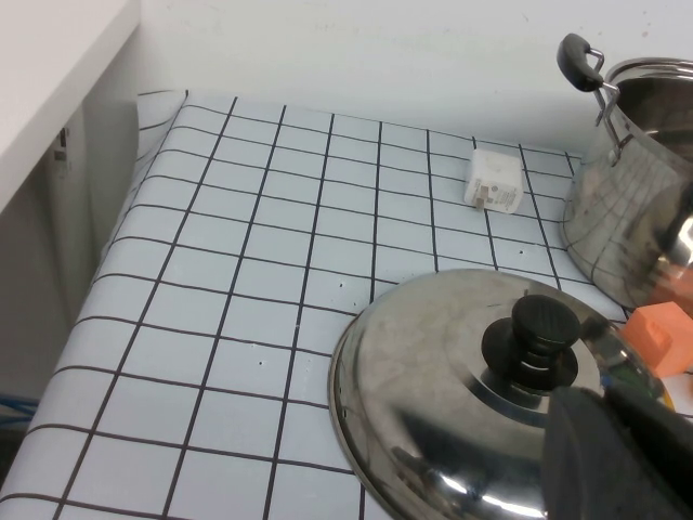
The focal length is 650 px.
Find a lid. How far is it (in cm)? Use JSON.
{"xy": [446, 368], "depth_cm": 36.3}
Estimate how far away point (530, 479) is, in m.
0.318
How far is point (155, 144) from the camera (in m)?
0.635
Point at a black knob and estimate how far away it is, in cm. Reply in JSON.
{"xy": [525, 346], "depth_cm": 34.8}
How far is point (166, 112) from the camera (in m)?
0.664
